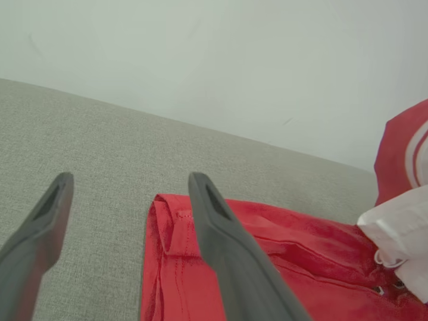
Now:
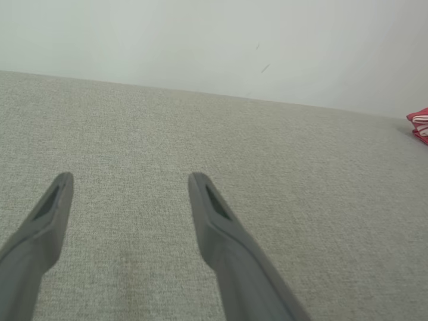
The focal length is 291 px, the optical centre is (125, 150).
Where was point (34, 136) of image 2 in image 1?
[107, 146]
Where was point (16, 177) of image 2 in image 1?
[98, 170]
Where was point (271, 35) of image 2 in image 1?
[295, 94]
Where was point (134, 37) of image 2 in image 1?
[179, 82]
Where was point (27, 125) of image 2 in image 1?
[101, 137]
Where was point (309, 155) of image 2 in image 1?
[311, 192]
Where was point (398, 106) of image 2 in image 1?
hidden
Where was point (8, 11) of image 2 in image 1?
[82, 48]
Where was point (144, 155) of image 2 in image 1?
[185, 171]
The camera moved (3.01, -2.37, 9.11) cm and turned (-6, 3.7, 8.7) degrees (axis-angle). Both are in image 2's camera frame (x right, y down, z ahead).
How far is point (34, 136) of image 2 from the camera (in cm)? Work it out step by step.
In image 1: (107, 146)
Lens distortion: small
Without the rotation = (107, 146) rotated by (6, -3.7, -8.7) degrees = (85, 120)
Parallax in x = 85 - 34 = 51 px
Pixels from centre = 85 - 125 = -40 px
Depth = (focal length × move right - pixels from centre × move ahead) / parallax = (291 × 3.01 - (-40) × 9.11) / 51 = (875.91 - (-364.4)) / 51 = 1240.31 / 51 = 24.3 cm
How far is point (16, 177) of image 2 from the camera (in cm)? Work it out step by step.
In image 1: (98, 170)
Lens distortion: small
Without the rotation = (98, 170) rotated by (6, -3.7, -8.7) degrees = (80, 145)
Parallax in x = 80 - 16 = 64 px
Pixels from centre = 80 - 125 = -45 px
Depth = (focal length × move right - pixels from centre × move ahead) / parallax = (291 × 3.01 - (-45) × 9.11) / 64 = (875.91 - (-409.95)) / 64 = 1285.86 / 64 = 20.1 cm
